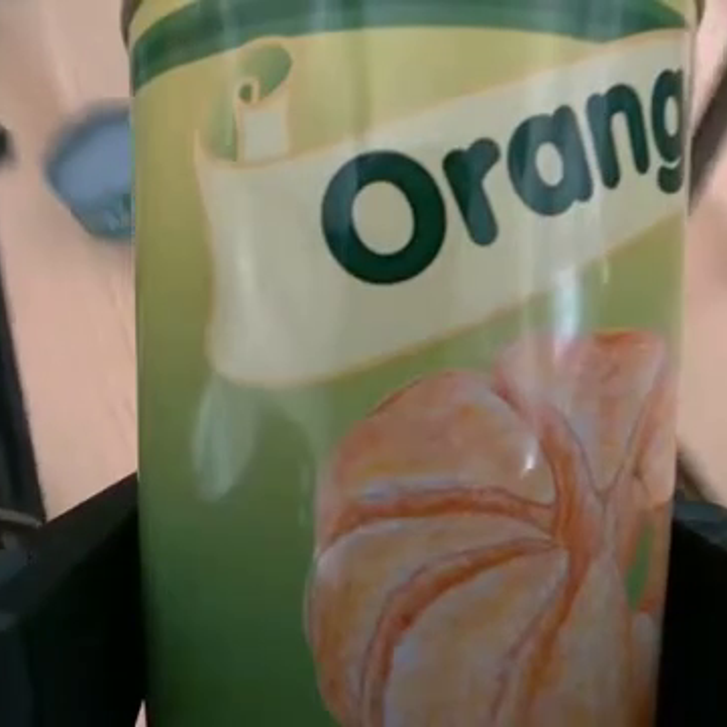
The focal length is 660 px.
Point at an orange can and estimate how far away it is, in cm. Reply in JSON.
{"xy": [412, 364], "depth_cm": 6.0}
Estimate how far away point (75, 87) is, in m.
0.397
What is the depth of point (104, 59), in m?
0.402
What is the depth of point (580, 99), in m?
0.060
